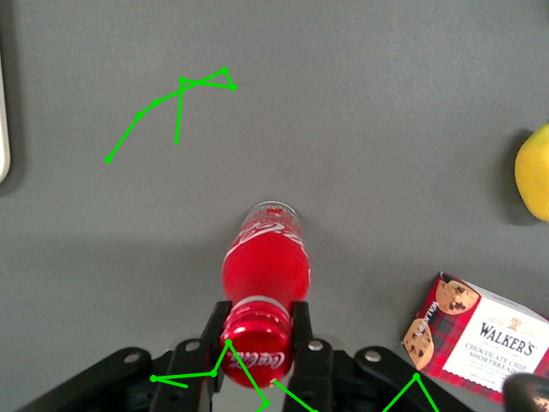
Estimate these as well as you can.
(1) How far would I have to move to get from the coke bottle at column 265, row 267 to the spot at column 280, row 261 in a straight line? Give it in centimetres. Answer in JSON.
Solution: {"answer_cm": 1}
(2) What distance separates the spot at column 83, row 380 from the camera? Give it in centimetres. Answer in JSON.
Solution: {"answer_cm": 9}
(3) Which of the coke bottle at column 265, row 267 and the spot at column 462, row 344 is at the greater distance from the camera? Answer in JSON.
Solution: {"answer": "spot at column 462, row 344"}
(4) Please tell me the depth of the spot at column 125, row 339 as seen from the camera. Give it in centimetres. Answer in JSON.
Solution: {"answer_cm": 32}
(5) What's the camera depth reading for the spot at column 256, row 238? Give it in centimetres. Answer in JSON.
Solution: {"answer_cm": 19}
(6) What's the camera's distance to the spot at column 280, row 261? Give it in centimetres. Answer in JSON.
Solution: {"answer_cm": 18}
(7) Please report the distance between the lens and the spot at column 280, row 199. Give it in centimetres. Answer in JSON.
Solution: {"answer_cm": 30}
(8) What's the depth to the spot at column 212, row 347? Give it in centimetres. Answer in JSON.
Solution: {"answer_cm": 11}
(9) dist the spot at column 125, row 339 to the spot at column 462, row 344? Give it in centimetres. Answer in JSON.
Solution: {"answer_cm": 31}
